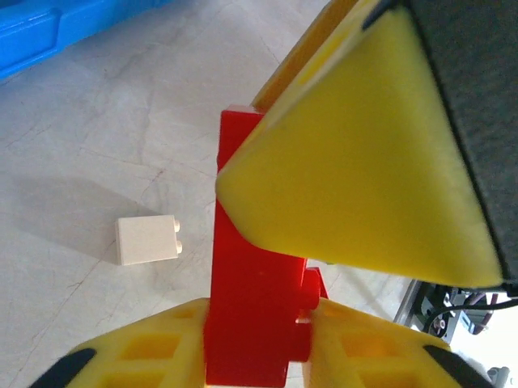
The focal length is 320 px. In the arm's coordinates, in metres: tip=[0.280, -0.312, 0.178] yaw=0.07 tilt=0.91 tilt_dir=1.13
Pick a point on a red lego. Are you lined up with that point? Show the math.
Red lego: at (261, 288)
Spot straight below the gripper: (257, 315)
Error right in the picture ≈ -0.010 m
Error up in the picture ≈ 0.007 m
Picture right, in the arm's axes = (cos(yaw), sin(yaw)) = (cos(0.07), sin(0.07)) = (0.998, 0.070)
Picture up, in the arm's axes = (-sin(yaw), cos(yaw)) = (-0.070, 0.998)
Move = error right · picture right + error up · picture up = -0.010 · (0.998, 0.070) + 0.007 · (-0.070, 0.998) = (-0.010, 0.006) m
Goal = tip + move = (0.280, -0.312) + (-0.010, 0.006) = (0.270, -0.306) m
Distance to move = √((-0.010)² + 0.006²) = 0.012 m
Lined up (within 0.02 m)? 0.012 < 0.02, so yes
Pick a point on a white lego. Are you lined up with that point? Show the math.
White lego: at (146, 238)
Spot straight below the gripper: (257, 315)
Error right in the picture ≈ -0.002 m
Error up in the picture ≈ 0.042 m
Picture right, in the arm's axes = (cos(yaw), sin(yaw)) = (cos(0.07), sin(0.07)) = (0.998, 0.070)
Picture up, in the arm's axes = (-sin(yaw), cos(yaw)) = (-0.070, 0.998)
Move = error right · picture right + error up · picture up = -0.002 · (0.998, 0.070) + 0.042 · (-0.070, 0.998) = (-0.005, 0.042) m
Goal = tip + move = (0.280, -0.312) + (-0.005, 0.042) = (0.275, -0.270) m
Distance to move = √((-0.005)² + 0.042²) = 0.042 m
Lined up (within 0.02 m)? 0.042 ≥ 0.02, so no
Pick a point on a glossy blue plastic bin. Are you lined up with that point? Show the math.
Glossy blue plastic bin: at (38, 28)
Spot straight below the gripper: (257, 315)
Error right in the picture ≈ -0.082 m
Error up in the picture ≈ 0.151 m
Picture right, in the arm's axes = (cos(yaw), sin(yaw)) = (cos(0.07), sin(0.07)) = (0.998, 0.070)
Picture up, in the arm's axes = (-sin(yaw), cos(yaw)) = (-0.070, 0.998)
Move = error right · picture right + error up · picture up = -0.082 · (0.998, 0.070) + 0.151 · (-0.070, 0.998) = (-0.092, 0.145) m
Goal = tip + move = (0.280, -0.312) + (-0.092, 0.145) = (0.188, -0.167) m
Distance to move = √((-0.092)² + 0.145²) = 0.172 m
Lined up (within 0.02 m)? 0.172 ≥ 0.02, so no
